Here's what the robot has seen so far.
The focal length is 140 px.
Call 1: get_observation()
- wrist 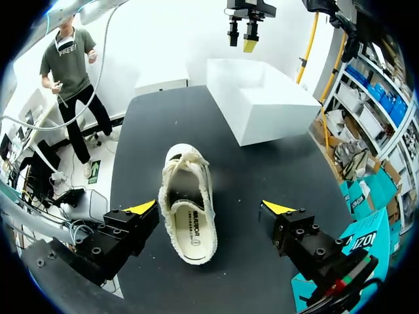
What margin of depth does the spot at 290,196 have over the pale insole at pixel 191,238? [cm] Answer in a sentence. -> Compared with the pale insole at pixel 191,238, the spot at 290,196 is farther from the lens by 8.0 cm.
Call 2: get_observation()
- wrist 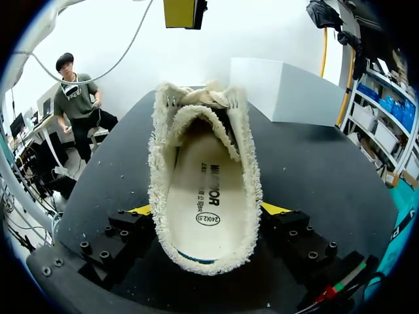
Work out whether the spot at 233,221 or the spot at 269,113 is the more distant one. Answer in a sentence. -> Of the pair the spot at 233,221 and the spot at 269,113, the one farther out is the spot at 269,113.
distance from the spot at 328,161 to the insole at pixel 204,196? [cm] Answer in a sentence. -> Between the spot at 328,161 and the insole at pixel 204,196, the distance is 24.2 cm.
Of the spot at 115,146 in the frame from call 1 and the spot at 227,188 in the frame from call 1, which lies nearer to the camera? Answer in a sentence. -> Weighing the spot at 115,146 in the frame from call 1 against the spot at 227,188 in the frame from call 1 for camera distance, the nearer is the spot at 227,188 in the frame from call 1.
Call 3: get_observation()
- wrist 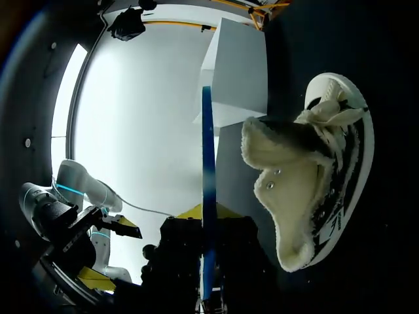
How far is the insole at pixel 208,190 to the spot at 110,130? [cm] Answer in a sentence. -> distance from the insole at pixel 208,190 to the spot at 110,130 is roughly 169.2 cm
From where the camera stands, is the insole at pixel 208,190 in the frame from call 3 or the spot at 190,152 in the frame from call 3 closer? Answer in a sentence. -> Between the insole at pixel 208,190 in the frame from call 3 and the spot at 190,152 in the frame from call 3, the one that comes first in depth is the insole at pixel 208,190 in the frame from call 3.
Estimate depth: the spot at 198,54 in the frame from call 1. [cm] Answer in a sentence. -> The estimated depth of the spot at 198,54 in the frame from call 1 from the camera is 110.5 cm.
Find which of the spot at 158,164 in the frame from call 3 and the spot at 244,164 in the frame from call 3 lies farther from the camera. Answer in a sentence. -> Of the spot at 158,164 in the frame from call 3 and the spot at 244,164 in the frame from call 3, the more remote from the camera is the spot at 158,164 in the frame from call 3.
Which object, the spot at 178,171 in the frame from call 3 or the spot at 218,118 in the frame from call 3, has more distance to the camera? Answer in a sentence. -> Comparing the spot at 218,118 in the frame from call 3 and the spot at 178,171 in the frame from call 3, the more distant object is the spot at 178,171 in the frame from call 3.
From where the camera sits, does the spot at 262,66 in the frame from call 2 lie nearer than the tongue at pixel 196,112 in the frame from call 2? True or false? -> False.
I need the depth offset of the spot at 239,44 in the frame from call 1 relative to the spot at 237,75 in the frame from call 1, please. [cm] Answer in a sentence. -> Relative to the spot at 237,75 in the frame from call 1, the spot at 239,44 in the frame from call 1 is further back by 49.4 cm.
